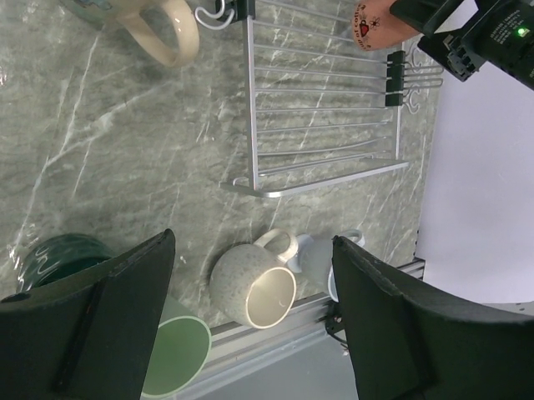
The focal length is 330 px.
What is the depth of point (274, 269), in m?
0.377
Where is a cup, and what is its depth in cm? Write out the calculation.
Position in the image: (254, 303)
Endpoints: (211, 276), (295, 279)
Size in pixels = sqrt((295 - 211)^2 + (279 - 276)^2) = 84 px
Physical size ≈ 10.2 cm
Distance from the camera = focal length * physical size / size in pixels = 330 * 10.2 / 84 = 40.1 cm
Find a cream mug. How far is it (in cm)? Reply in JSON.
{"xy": [123, 12], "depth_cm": 25.6}
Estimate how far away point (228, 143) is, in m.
0.409
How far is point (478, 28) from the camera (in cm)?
34.1
